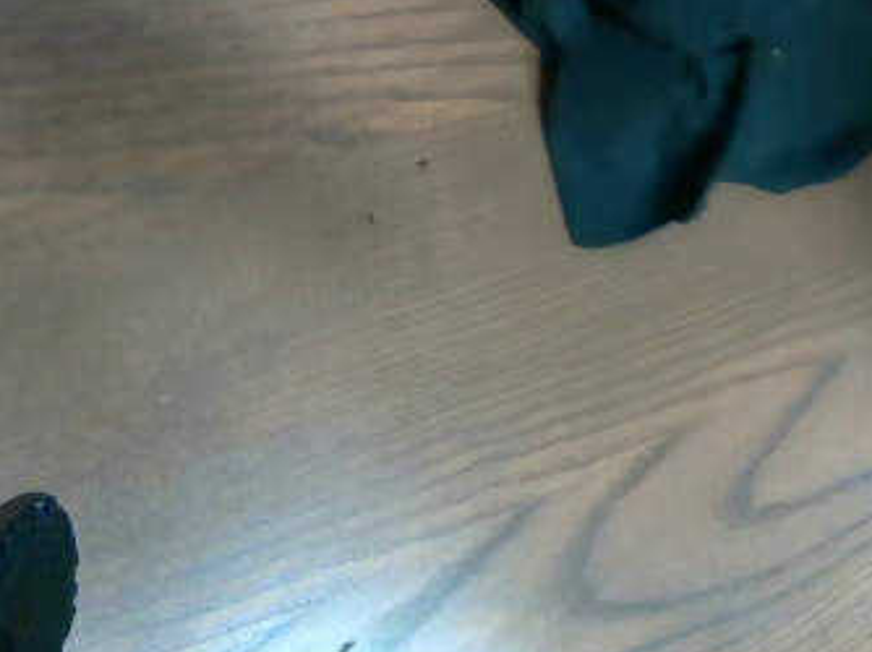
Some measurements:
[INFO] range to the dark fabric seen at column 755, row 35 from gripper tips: 38.3 cm
